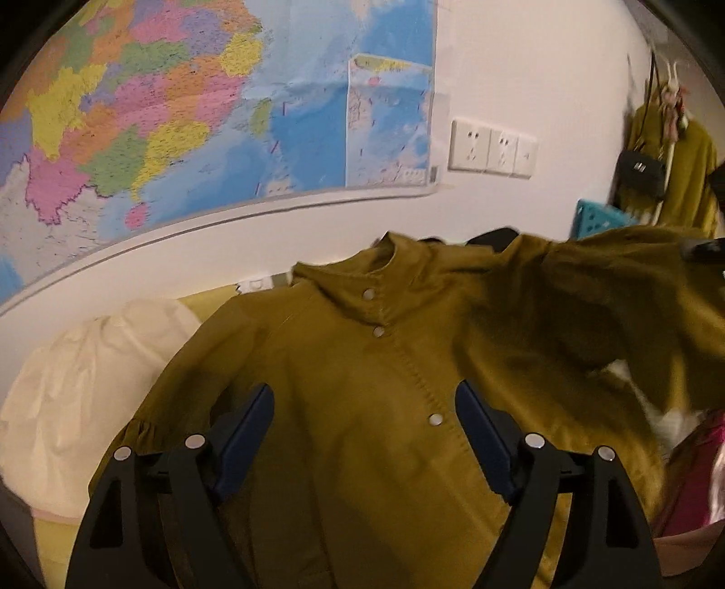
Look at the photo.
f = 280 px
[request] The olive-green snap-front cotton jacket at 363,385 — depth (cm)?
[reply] Approximately 26.2 centimeters.
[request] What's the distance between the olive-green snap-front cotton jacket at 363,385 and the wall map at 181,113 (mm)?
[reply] Approximately 362 millimeters.
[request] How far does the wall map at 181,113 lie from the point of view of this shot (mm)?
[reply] Approximately 208 millimeters.
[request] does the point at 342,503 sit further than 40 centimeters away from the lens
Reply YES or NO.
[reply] NO.
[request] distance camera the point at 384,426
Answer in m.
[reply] Approximately 0.230 meters.
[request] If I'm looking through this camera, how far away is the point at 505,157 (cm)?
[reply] Approximately 43.0 centimeters.
